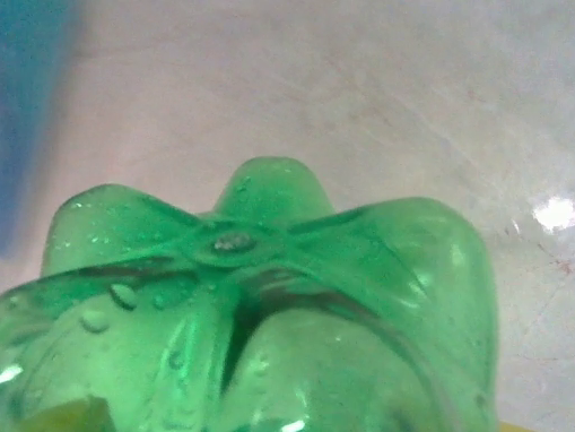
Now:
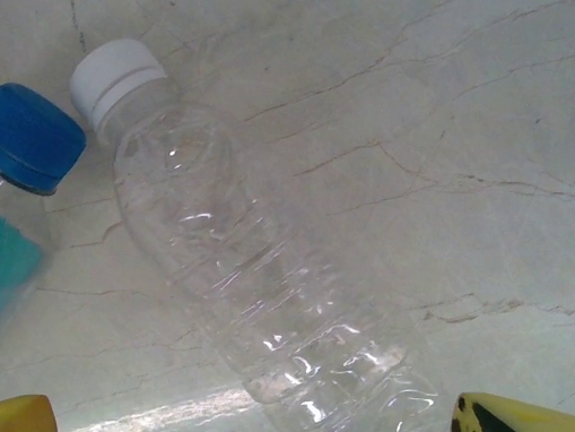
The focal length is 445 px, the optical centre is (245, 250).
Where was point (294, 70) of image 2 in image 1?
out of view
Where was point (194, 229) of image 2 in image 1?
out of view
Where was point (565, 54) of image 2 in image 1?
out of view
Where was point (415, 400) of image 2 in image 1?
out of view
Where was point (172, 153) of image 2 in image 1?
out of view
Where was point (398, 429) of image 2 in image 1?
out of view
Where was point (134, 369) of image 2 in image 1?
[253, 149]
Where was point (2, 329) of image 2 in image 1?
[61, 134]
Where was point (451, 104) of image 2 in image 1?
out of view
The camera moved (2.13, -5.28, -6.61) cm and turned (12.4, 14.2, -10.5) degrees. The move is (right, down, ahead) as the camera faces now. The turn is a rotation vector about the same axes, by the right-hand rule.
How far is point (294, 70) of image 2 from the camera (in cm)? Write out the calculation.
Same point in image 1: out of view, so can't triangulate
Depth by eye ~ 16.3 cm
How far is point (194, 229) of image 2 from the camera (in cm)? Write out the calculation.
Same point in image 1: out of view, so can't triangulate
Depth by eye ~ 17.5 cm
